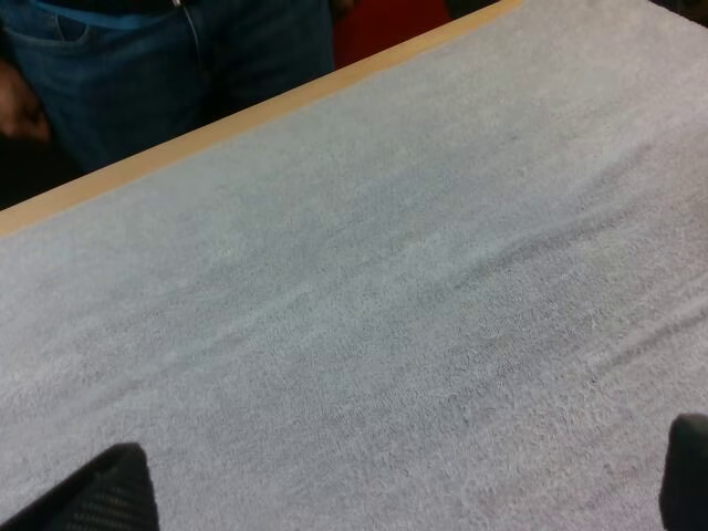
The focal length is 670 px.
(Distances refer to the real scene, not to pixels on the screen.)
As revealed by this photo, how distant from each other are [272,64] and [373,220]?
0.293 meters

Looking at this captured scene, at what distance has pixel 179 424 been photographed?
19.23 inches

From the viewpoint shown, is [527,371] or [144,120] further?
[144,120]

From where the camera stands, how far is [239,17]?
71.8cm

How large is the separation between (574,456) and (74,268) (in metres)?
0.438

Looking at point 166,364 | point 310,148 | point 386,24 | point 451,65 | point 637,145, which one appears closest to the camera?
point 166,364

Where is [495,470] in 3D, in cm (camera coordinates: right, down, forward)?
(8.4, 12.7, 44.5)

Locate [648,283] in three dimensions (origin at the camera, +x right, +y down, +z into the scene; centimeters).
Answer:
(21.7, 0.5, 52.2)

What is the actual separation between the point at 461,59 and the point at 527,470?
0.461m

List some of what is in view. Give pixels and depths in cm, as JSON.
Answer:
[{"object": "mat", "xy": [343, 277], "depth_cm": 55.8}]

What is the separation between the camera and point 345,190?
24.50 inches

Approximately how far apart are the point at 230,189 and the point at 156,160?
0.304ft

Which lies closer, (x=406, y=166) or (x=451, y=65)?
(x=406, y=166)

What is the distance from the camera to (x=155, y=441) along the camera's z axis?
48.2 cm

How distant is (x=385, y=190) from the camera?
61.7 centimetres

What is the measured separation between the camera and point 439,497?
1.436 feet

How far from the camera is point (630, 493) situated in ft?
1.398

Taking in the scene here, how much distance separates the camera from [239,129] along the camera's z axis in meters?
0.695
